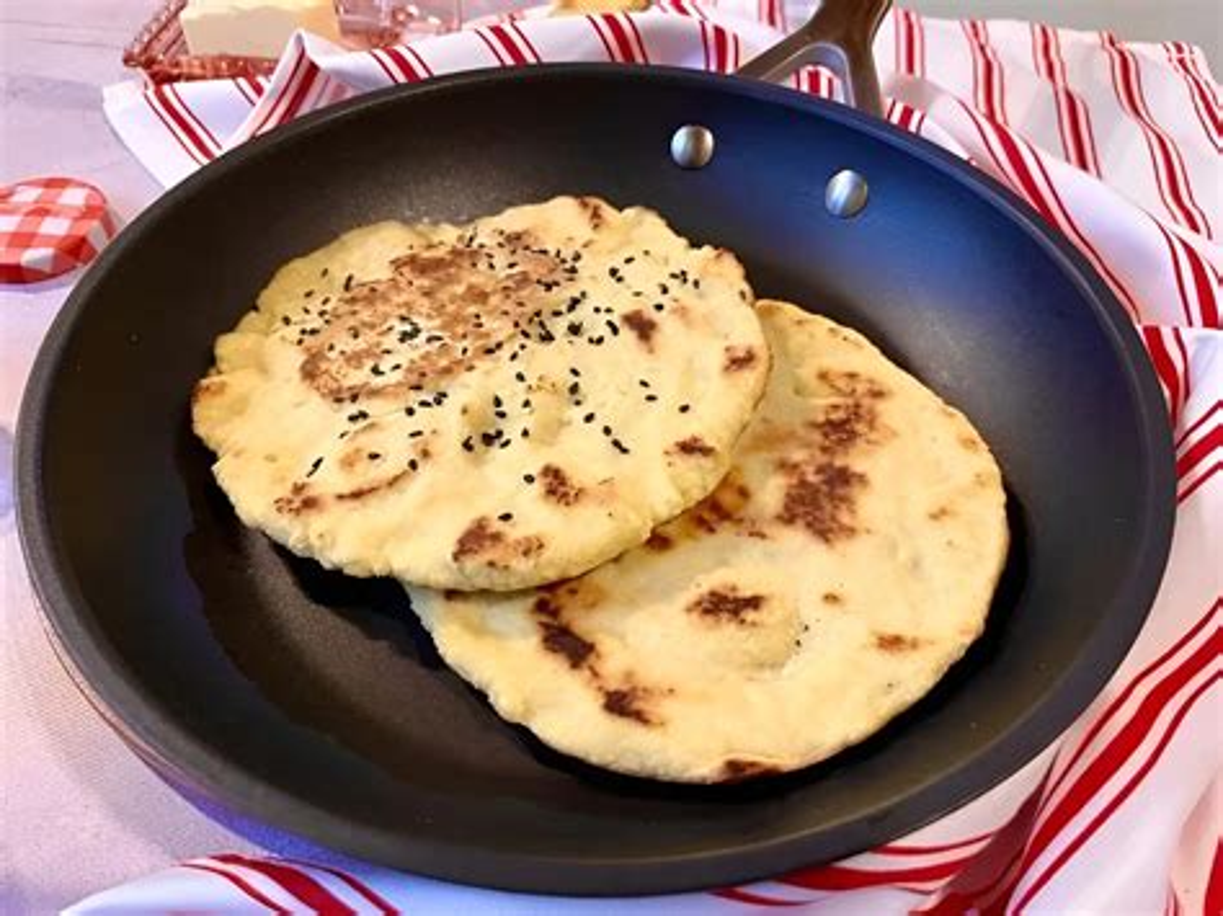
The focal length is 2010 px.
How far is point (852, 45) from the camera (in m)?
0.689
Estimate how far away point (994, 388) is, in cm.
61.4
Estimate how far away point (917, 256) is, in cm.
64.8
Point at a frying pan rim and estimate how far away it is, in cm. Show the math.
Location: (581, 870)
Opposite edges: (39, 592), (1170, 522)
Size in the image = √((1170 - 39)² + (592 - 522)²) = 1133 px
Physical size ≈ 27.2 cm
Depth = focal length × physical size / size in the image = 2010 × 27.2 / 1133 = 48.3 cm
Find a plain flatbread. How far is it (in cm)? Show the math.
Location: (762, 587)
Opposite edges: (530, 726), (984, 447)
Size in the image = √((984 - 530)² + (726 - 447)²) = 533 px
Physical size ≈ 14.2 cm
Depth = focal length × physical size / size in the image = 2010 × 14.2 / 533 = 53.5 cm
